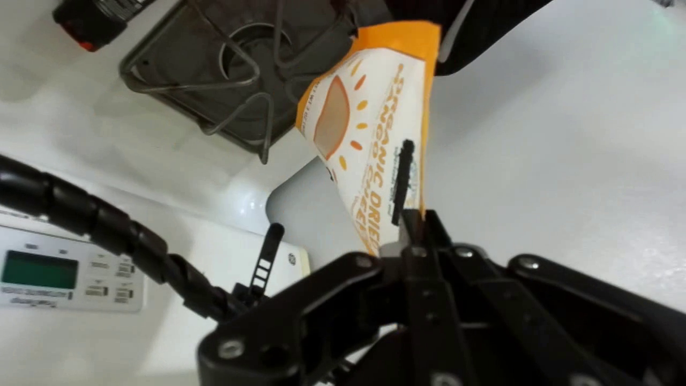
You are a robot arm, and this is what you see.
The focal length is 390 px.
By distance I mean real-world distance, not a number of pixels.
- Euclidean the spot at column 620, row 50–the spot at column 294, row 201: 47 centimeters.
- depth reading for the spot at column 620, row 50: 47 centimeters.
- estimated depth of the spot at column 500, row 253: 46 centimeters.
